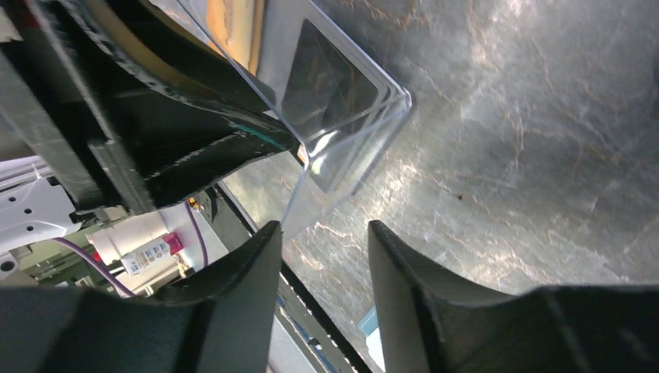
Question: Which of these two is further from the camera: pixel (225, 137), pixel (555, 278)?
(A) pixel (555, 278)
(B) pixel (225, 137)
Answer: B

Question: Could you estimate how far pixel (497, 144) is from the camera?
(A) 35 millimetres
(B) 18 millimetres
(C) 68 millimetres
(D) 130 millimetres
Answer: D

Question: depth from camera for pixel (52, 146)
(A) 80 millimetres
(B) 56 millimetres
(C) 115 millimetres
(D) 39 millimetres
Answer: C

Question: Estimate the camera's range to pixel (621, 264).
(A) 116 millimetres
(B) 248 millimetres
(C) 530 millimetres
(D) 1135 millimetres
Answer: A

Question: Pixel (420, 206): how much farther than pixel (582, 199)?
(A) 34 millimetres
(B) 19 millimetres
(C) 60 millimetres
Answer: C

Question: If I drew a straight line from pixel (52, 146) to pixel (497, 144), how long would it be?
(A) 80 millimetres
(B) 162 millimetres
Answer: B

